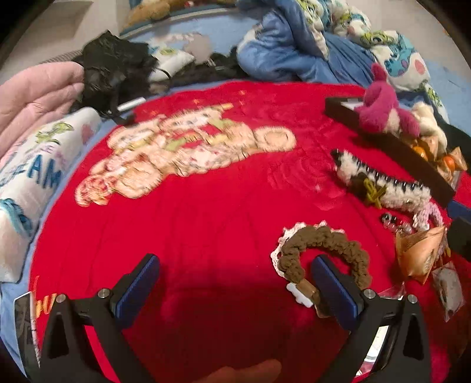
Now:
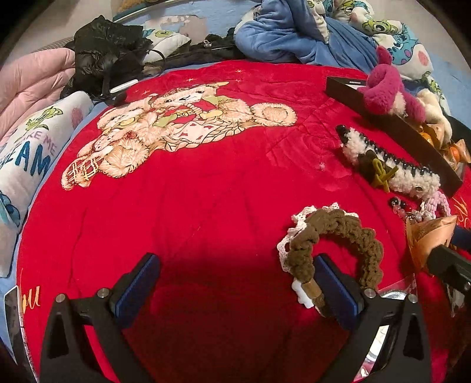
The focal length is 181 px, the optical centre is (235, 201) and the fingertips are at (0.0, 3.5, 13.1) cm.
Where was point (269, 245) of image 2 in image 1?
[266, 256]
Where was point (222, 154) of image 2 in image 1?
[228, 179]
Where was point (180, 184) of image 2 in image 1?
[192, 207]
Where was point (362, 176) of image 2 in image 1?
[355, 195]
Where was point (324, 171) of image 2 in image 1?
[319, 193]
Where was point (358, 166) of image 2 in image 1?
[351, 186]
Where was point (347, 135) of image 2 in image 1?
[341, 159]
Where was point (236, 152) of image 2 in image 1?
[241, 178]
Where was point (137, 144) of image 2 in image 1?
[150, 167]
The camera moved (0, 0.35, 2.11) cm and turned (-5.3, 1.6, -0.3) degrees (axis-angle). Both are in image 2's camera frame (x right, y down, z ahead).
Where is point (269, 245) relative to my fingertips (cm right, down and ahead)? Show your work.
Same point in image 1: (266, 256)
Lens distortion: small
Without the rotation = (266, 256) rotated by (5.3, -1.6, 0.3) degrees = (260, 238)
Disparity in x = 260 - 269 = -9 px, too small to triangulate
Depth ≈ 10.8 cm
Right of the camera ≈ 2.1 cm
Down from the camera ≈ 2.8 cm
Offset = (right, down, depth) - fingertips = (2.1, 2.8, 10.8) - (0.0, 3.5, 13.1) = (2.1, -0.7, -2.3) cm
Between the fingers? maybe
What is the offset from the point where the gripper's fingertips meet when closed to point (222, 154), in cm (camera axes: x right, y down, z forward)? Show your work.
Same point in image 1: (228, 179)
Lens distortion: small
Without the rotation = (228, 179) rotated by (5.3, -1.6, 0.3) degrees = (223, 162)
Disparity in y = 162 - 154 = 8 px, too small to triangulate
Depth ≈ 16.4 cm
Right of the camera = (x - centre x) × depth / focal length = (222 - 235) × 16.4 / 181 = -1.2 cm
Down from the camera = (y - centre y) × depth / focal length = (154 - 201) × 16.4 / 181 = -4.3 cm
Offset = (right, down, depth) - fingertips = (-1.2, -4.3, 16.4) - (0.0, 3.5, 13.1) = (-1.2, -7.8, 3.3) cm
Between the fingers? no
